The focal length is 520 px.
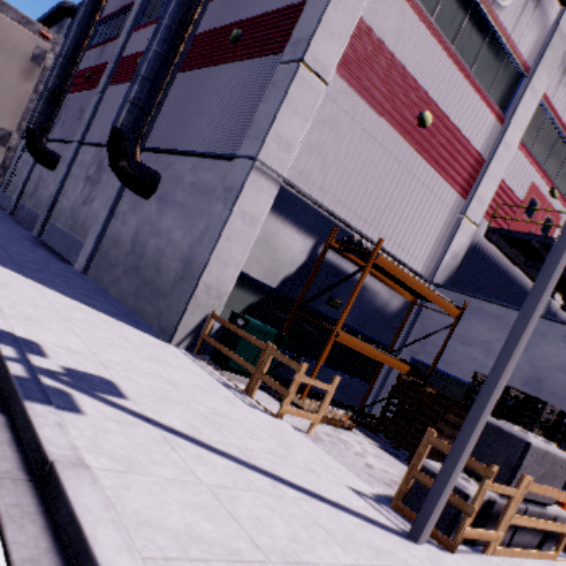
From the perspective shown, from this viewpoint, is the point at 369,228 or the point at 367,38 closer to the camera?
the point at 367,38

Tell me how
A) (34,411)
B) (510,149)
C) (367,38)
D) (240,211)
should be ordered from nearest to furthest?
(34,411)
(240,211)
(367,38)
(510,149)

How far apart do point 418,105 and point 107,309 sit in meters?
10.4

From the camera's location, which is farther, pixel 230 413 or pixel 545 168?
pixel 545 168

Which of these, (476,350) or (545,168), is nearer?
(476,350)

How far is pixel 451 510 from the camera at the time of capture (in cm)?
696

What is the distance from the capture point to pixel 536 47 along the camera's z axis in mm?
17985

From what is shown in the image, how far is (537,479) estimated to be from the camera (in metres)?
8.03

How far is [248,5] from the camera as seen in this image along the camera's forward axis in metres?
16.8

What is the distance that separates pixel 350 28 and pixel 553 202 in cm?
1224

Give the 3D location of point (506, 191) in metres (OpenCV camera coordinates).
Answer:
(8.05, -3.16, 19.05)

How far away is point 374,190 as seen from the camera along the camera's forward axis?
15388 millimetres

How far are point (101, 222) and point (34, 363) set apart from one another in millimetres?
13471

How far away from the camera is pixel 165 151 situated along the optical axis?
16937mm

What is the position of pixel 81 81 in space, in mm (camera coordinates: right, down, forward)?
(-11237, -11050, 30339)

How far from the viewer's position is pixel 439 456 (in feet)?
39.8

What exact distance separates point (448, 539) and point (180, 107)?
51.4ft

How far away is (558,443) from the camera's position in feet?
41.4

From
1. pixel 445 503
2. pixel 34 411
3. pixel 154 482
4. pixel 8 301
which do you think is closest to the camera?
pixel 154 482

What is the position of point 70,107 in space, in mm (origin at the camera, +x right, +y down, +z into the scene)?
(-11889, -9627, 30226)

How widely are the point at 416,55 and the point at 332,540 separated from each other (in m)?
13.7

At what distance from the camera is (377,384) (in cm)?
1746

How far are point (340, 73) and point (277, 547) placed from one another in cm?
1215
